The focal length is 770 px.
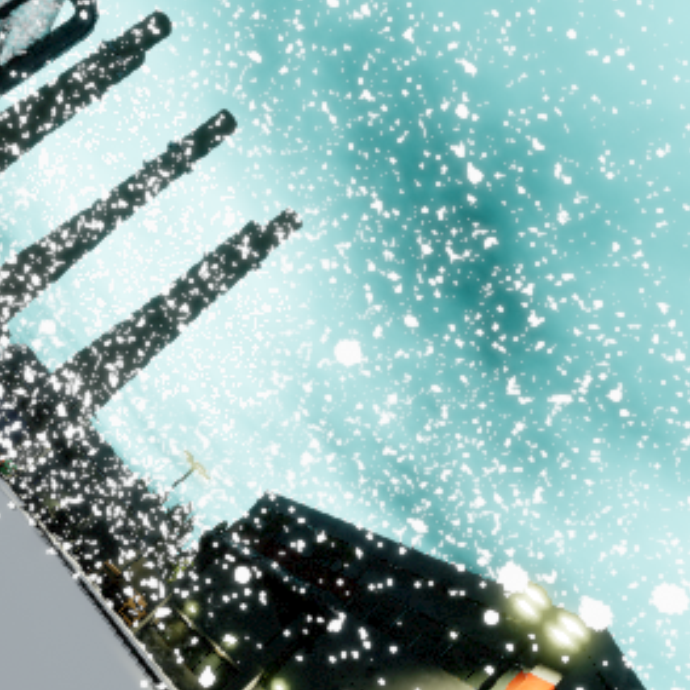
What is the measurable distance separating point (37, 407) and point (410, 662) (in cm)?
5737

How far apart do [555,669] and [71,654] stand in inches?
719

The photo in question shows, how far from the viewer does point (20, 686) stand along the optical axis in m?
5.56

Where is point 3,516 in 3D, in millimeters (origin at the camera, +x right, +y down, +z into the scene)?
(-10164, 5147, 21290)

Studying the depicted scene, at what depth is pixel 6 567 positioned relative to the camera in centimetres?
1128

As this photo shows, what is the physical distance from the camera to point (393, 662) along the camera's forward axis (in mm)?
28213

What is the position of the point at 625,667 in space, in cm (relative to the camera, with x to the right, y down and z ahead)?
(836, 1007, 2542)

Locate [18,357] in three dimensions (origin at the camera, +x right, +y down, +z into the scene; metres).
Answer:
(-32.81, 1.32, 72.76)

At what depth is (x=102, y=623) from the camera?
24856 millimetres

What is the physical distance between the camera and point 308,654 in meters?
30.8

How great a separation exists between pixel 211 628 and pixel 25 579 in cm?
2515

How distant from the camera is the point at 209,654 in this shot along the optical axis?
3436cm

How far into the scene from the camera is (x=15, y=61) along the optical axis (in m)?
30.2

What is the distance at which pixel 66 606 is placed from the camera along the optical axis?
16286mm

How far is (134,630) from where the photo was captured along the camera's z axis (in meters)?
39.1
